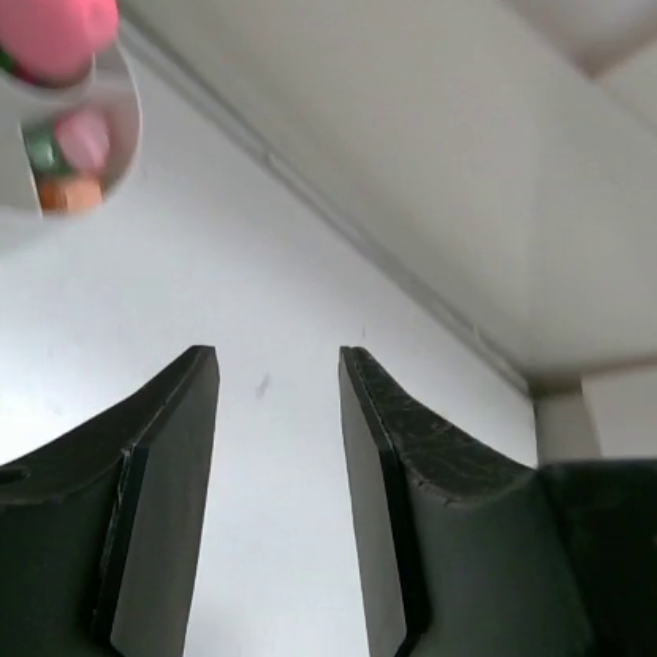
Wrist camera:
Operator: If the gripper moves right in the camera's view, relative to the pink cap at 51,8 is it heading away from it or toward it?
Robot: Away from it.
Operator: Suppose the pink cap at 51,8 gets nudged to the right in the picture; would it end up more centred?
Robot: Yes.
